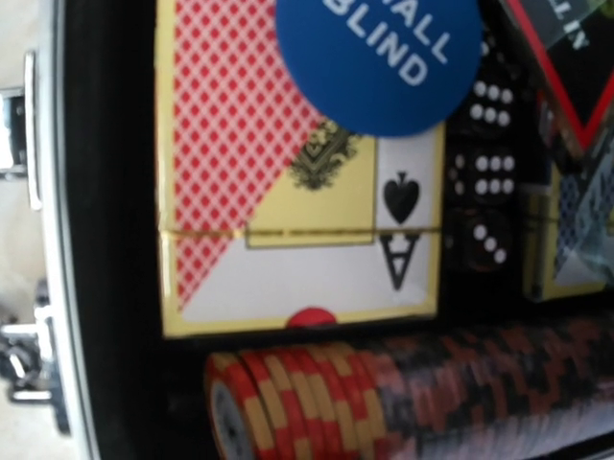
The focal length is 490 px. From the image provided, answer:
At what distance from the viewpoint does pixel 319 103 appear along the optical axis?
98 mm

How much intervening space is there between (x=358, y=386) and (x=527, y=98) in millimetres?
82

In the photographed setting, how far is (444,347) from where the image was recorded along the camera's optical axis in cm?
11.3

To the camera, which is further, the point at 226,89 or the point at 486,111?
the point at 486,111

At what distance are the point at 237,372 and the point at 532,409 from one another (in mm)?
71

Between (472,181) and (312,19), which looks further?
(472,181)

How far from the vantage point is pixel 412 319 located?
116mm

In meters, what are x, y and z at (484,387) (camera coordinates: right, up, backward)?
(0.042, -0.036, -0.106)

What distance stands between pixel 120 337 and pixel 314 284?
0.042 metres

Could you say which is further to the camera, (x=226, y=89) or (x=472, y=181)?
(x=472, y=181)

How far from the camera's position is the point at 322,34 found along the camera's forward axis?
0.313 ft

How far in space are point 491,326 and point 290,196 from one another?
65mm

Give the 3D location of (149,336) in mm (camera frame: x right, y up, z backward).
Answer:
(-33, -23, -100)

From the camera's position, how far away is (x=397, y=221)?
0.110m

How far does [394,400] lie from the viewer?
101 millimetres

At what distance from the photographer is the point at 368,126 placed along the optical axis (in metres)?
0.101

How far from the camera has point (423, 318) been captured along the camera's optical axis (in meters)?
0.118

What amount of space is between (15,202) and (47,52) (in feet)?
0.155

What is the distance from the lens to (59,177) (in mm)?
83

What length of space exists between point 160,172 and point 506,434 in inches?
3.88

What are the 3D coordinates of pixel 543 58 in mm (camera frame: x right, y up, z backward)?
(54, 39, -100)
